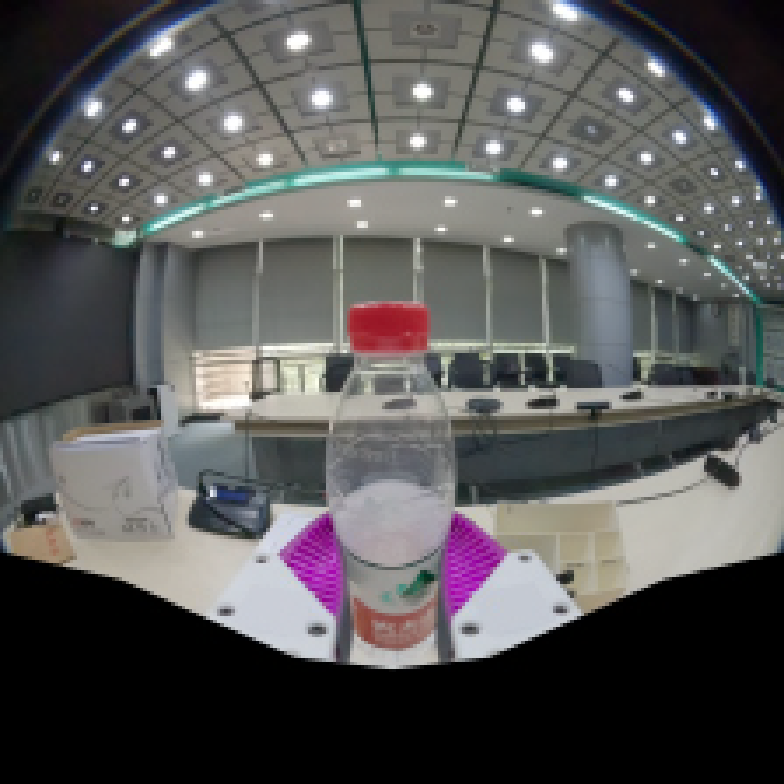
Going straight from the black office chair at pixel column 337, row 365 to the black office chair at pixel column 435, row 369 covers 154.2 cm.
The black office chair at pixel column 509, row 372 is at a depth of 490.1 cm.
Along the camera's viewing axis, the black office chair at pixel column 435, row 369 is 484.5 cm out.
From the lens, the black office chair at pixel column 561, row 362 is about 522.9 cm away.
